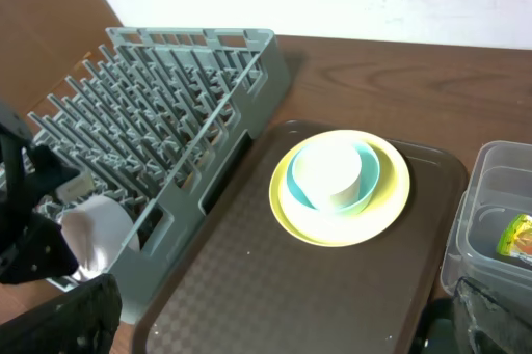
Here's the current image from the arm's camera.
Is the white bowl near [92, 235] to the gripper's left or to its right? Return JSON.
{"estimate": "left"}
Does the TCP fall short of the white bowl after 5 inches along its heading? Return JSON.
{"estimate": true}
